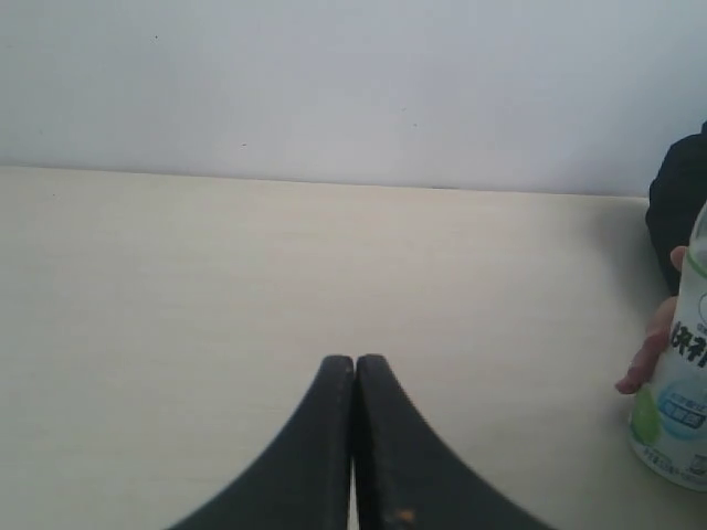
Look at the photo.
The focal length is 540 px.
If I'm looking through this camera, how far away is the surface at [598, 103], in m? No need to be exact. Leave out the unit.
0.66

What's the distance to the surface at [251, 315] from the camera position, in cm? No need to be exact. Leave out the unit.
46

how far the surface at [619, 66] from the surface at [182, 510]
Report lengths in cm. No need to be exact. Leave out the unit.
63

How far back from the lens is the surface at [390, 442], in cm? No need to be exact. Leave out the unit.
8

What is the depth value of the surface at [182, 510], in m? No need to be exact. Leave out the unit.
0.30

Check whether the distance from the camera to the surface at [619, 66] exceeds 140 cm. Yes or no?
no

